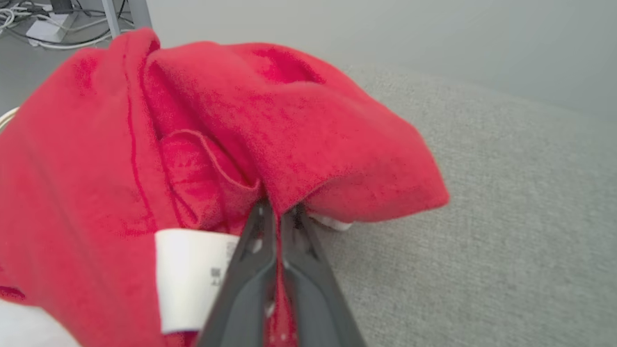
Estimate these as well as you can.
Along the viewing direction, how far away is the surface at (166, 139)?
11.6 centimetres

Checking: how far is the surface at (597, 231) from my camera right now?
16.7 centimetres

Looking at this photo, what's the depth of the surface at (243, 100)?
11.0 centimetres

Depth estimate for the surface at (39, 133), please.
12.1 centimetres

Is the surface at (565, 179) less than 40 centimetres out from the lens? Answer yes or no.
Yes

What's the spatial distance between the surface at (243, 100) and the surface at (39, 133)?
8.1 centimetres

